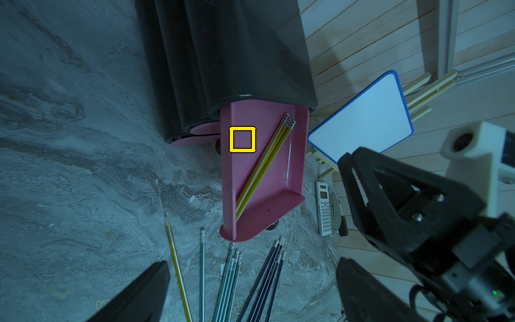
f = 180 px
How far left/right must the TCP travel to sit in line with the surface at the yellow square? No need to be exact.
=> Left by 13 millimeters
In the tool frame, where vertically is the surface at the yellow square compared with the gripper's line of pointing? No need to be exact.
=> Up by 9 millimeters
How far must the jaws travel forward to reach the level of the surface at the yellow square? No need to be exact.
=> 161 millimeters
